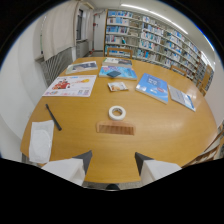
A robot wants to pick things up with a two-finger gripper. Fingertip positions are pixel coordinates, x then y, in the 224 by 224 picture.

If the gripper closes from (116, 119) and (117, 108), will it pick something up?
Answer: No

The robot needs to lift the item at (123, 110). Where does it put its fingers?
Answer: [[106, 111], [127, 115]]

